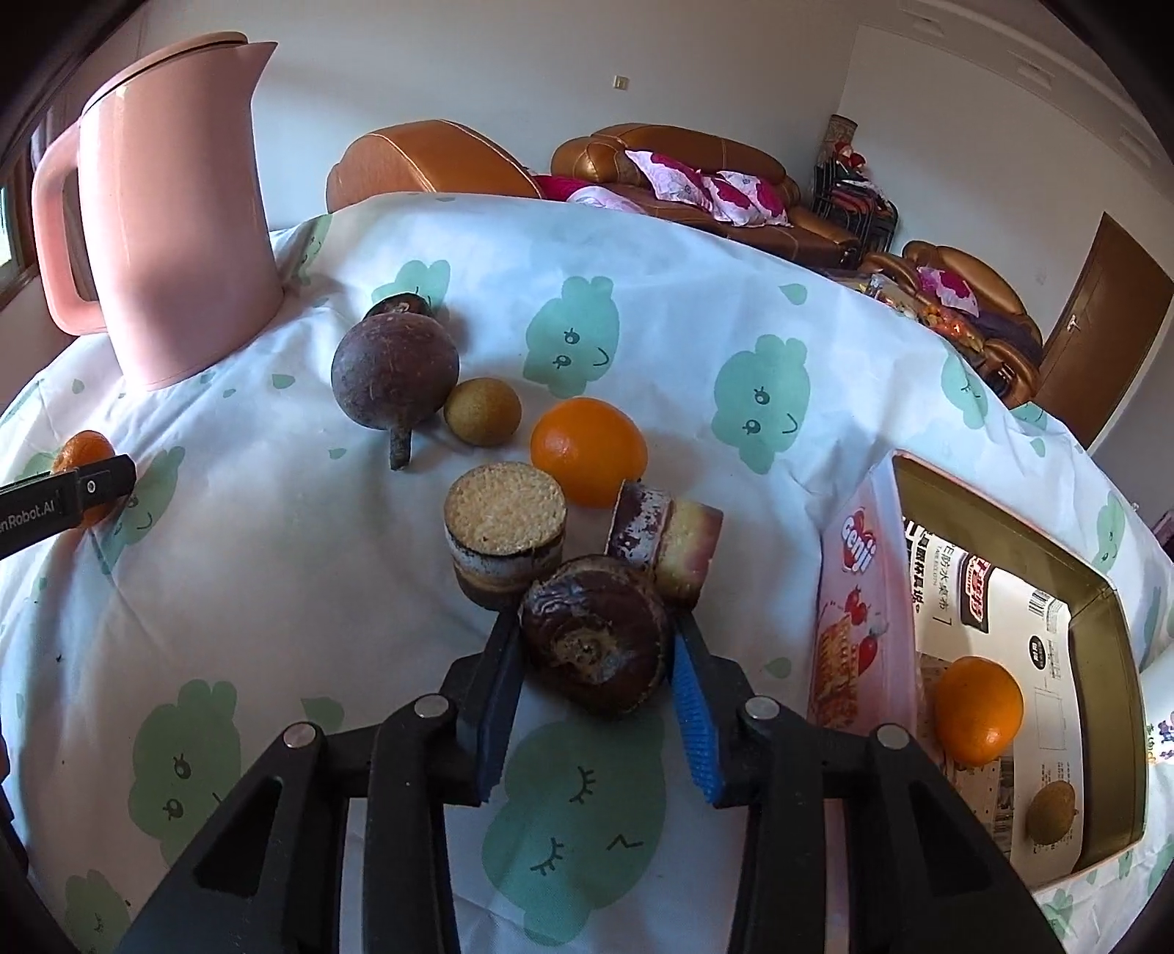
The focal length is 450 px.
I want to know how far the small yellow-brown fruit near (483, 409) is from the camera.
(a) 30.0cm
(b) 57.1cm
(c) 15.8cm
c
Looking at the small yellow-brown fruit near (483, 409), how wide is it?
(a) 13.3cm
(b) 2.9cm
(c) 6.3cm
b
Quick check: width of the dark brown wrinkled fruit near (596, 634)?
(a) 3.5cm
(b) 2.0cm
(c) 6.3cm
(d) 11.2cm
a
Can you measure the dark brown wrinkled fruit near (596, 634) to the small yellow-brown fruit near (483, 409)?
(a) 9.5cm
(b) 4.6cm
a
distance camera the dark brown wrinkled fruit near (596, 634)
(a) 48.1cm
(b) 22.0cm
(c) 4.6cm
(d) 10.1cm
d
